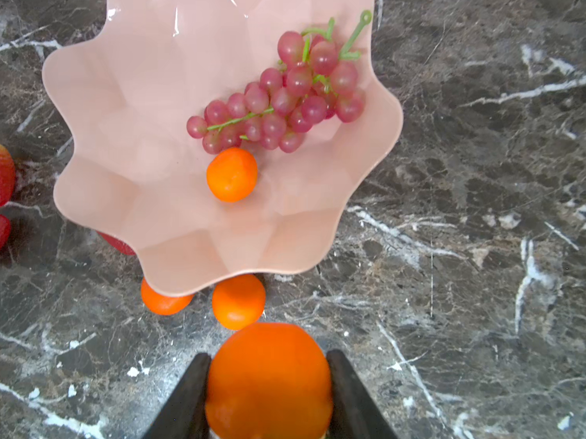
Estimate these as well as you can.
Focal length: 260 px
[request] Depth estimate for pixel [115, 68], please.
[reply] 20.6 centimeters
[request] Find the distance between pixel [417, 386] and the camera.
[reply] 22.5 centimeters
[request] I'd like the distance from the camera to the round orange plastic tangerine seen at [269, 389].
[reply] 7.5 centimeters
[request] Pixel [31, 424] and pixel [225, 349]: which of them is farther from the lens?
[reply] pixel [31, 424]
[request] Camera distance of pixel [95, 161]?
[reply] 19.3 centimeters
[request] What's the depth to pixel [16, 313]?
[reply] 23.4 centimeters
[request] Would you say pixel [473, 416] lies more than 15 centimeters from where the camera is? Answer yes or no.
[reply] yes
